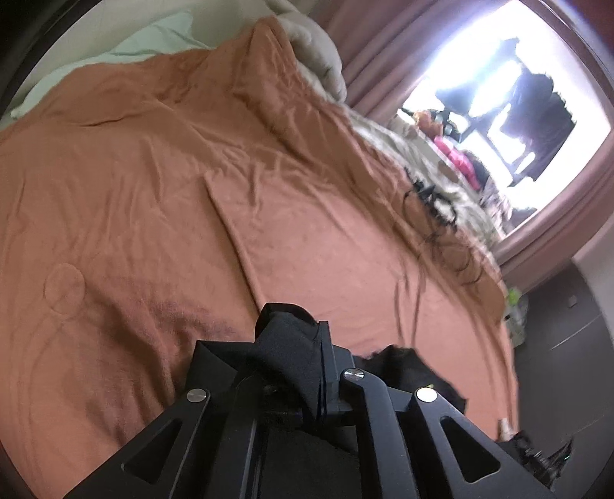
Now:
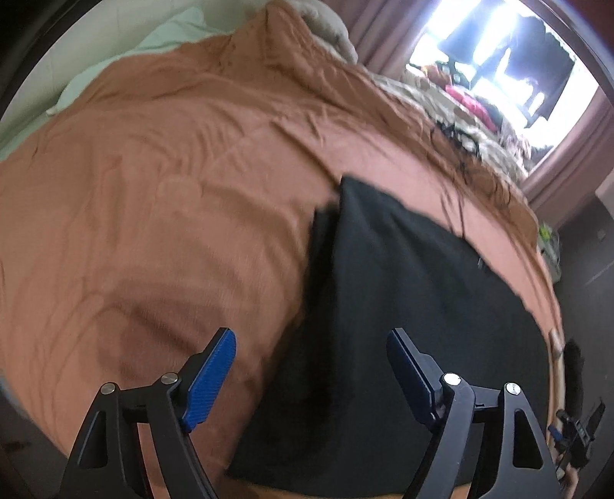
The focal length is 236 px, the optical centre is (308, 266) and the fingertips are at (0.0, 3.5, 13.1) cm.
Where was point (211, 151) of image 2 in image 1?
[110, 226]
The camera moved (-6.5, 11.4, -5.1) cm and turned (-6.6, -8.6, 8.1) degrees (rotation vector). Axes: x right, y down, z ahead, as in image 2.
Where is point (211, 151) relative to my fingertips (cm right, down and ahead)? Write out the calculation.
In image 1: (110, 226)
Lens distortion: too large to triangulate
Depth by eye ≈ 26.7 cm
Right of the camera ≈ -12.9 cm
Down from the camera ≈ -15.4 cm
From the fingertips = (right, down, depth) - fingertips = (-12.9, -15.4, 26.7) - (0.0, 3.5, 13.1) = (-12.9, -18.9, 13.6) cm
Between the fingers? no
